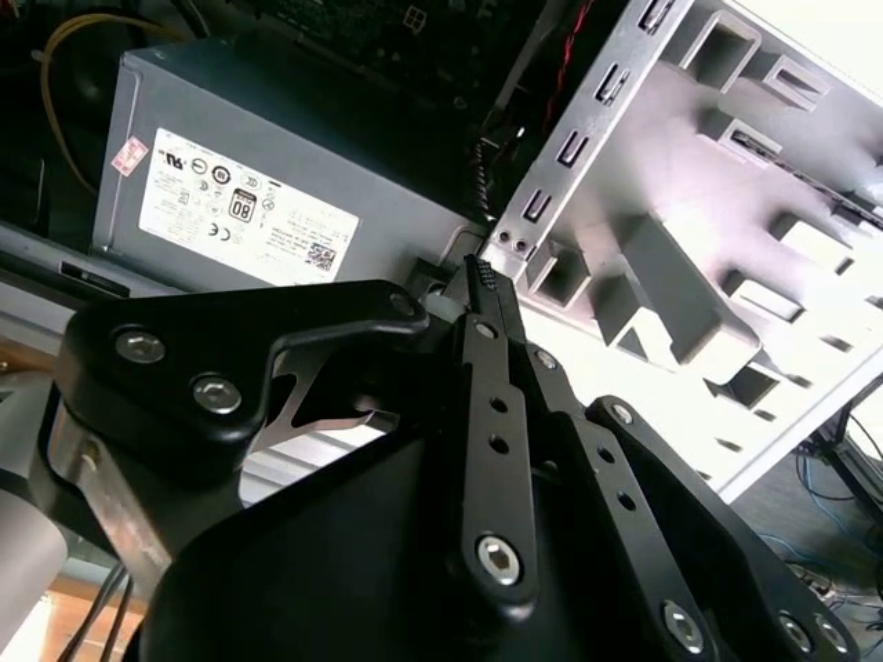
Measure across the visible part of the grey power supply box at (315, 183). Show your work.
True span ≈ 13.2 cm
Opposite edges: (106, 150), (462, 206)
Span in the image = √((462 − 106)² + (206 − 150)²) = 360 px
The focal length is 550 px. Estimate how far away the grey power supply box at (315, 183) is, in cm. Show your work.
Depth = focal length × true span ÷ span in the image = 550 × 13.2 ÷ 360 = 20.2 cm
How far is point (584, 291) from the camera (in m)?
0.390
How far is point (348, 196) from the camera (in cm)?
20.3
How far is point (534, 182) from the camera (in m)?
0.184
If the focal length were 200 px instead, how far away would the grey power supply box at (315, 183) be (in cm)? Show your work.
Depth = focal length × true span ÷ span in the image = 200 × 13.2 ÷ 360 = 7.3 cm
